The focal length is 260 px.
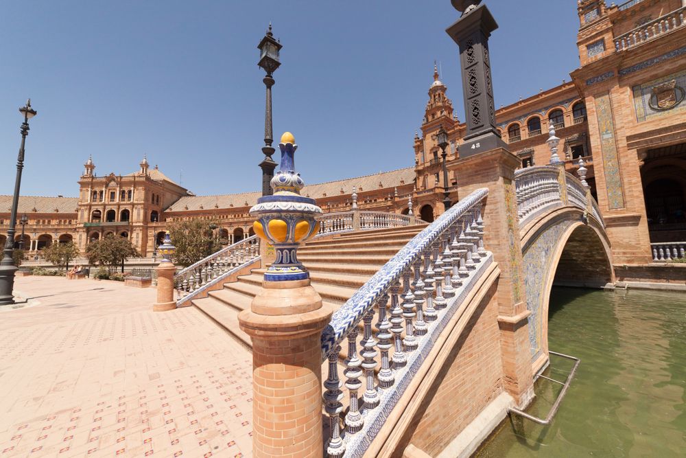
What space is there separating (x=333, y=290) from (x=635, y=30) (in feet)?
76.9

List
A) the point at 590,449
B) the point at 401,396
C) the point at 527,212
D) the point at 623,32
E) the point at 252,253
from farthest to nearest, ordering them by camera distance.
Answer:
1. the point at 623,32
2. the point at 252,253
3. the point at 527,212
4. the point at 590,449
5. the point at 401,396

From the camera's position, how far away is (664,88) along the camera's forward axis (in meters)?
14.3

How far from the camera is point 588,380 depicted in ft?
16.7

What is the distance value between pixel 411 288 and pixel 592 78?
72.9 feet

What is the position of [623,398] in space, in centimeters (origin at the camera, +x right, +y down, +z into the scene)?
(475, 287, 448)

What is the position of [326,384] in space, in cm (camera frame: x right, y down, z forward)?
(-13, 122, 207)

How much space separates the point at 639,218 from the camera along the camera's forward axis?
14555mm

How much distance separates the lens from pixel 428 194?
3300cm

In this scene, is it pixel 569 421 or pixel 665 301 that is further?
pixel 665 301

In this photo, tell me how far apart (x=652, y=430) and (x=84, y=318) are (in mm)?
12276

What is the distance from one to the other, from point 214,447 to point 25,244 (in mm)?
83181

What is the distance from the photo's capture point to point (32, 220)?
5728 cm

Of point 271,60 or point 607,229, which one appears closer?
point 271,60

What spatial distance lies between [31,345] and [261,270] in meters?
5.08

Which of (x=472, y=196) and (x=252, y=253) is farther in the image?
(x=252, y=253)

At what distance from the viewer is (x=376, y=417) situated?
2312mm

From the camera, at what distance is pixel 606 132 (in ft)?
51.8

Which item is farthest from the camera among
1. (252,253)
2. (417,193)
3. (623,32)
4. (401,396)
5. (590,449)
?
(417,193)

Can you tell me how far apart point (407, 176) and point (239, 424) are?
45184 mm

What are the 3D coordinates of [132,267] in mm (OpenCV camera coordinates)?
(-27125, 4940, 34000)

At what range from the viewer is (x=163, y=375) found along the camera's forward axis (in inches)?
157

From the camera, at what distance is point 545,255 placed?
6051 millimetres
